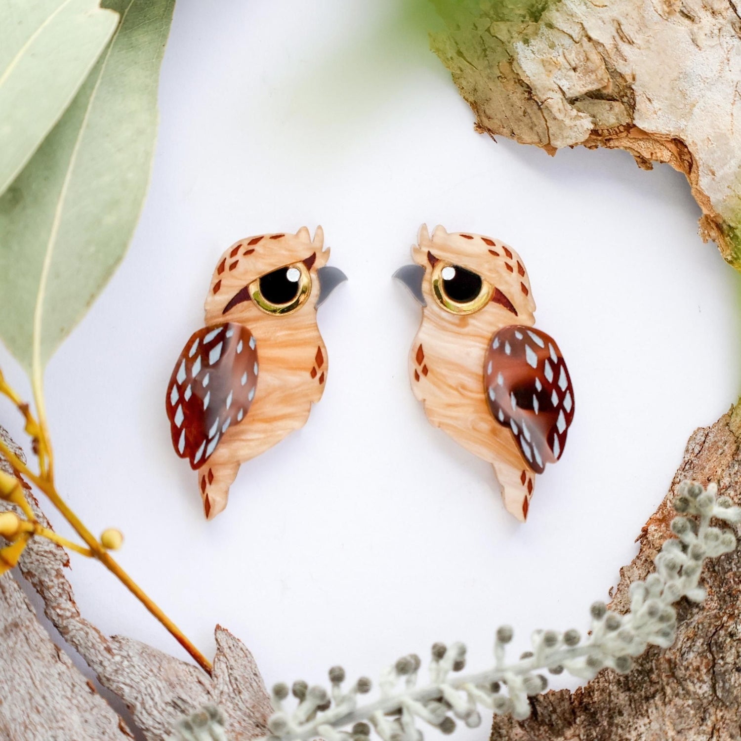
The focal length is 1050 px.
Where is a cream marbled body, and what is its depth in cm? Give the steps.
Pixel: (465, 357)
Endpoints: (453, 235), (511, 513)
Size in pixels = sqrt((511 - 453)**2 + (513 - 235)**2) = 284 px
True size ~ 4.6 cm
Distance from the camera = focal length * true size / size in pixels = 1050 * 4.6 / 284 = 17.0 cm
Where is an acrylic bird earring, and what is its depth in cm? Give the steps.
Pixel: (487, 358)
Endpoints: (441, 227), (525, 518)
Size in pixels = sqrt((525 - 441)**2 + (518 - 227)**2) = 303 px
True size ~ 4.9 cm
Distance from the camera = focal length * true size / size in pixels = 1050 * 4.9 / 303 = 17.0 cm
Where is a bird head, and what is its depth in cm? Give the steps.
Pixel: (272, 280)
Endpoints: (207, 302), (328, 258)
Size in pixels = sqrt((328 - 207)**2 + (302 - 258)**2) = 129 px
True size ~ 2.1 cm
Distance from the camera = focal length * true size / size in pixels = 1050 * 2.1 / 129 = 17.1 cm
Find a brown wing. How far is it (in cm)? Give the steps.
Pixel: (530, 391)
Endpoints: (512, 326), (549, 462)
Size in pixels = sqrt((549 - 512)**2 + (462 - 326)**2) = 141 px
True size ~ 2.2 cm
Distance from the camera = focal length * true size / size in pixels = 1050 * 2.2 / 141 = 16.4 cm
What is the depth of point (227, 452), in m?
0.167
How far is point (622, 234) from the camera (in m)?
0.179
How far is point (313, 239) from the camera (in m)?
0.172
